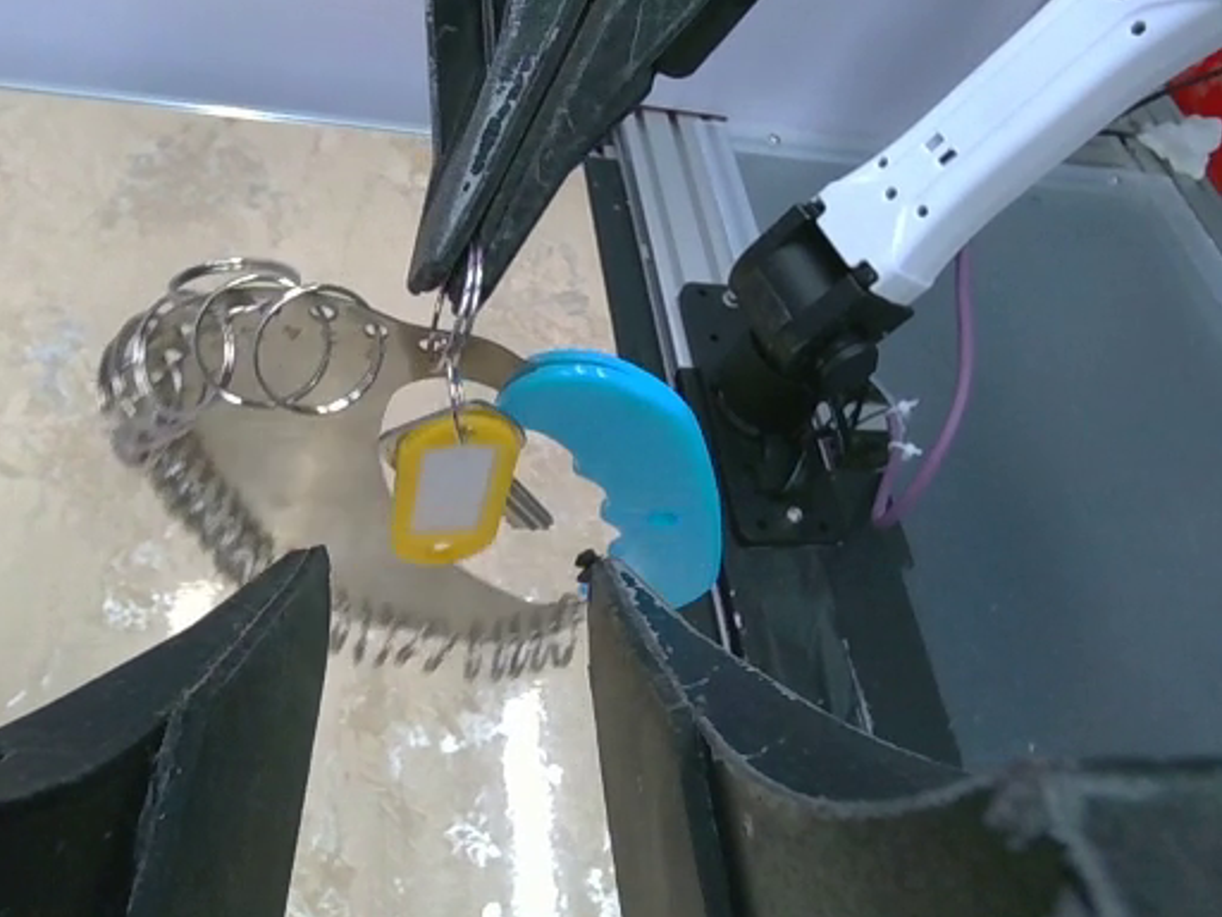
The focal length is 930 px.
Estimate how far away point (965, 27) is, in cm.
71.7
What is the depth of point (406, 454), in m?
0.16
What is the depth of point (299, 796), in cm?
12.3
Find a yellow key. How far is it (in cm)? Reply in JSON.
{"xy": [452, 471], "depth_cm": 16.3}
